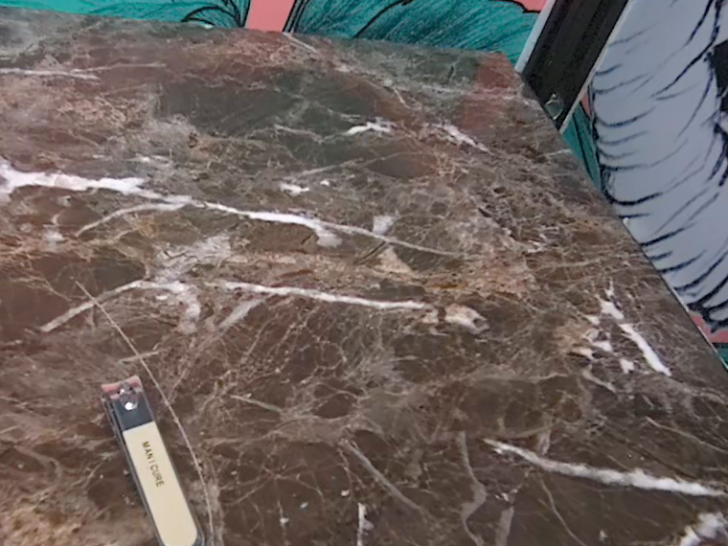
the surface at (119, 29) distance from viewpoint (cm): 34
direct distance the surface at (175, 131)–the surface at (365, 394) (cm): 15
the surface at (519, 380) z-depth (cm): 25
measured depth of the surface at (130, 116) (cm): 29
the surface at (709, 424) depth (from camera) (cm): 27
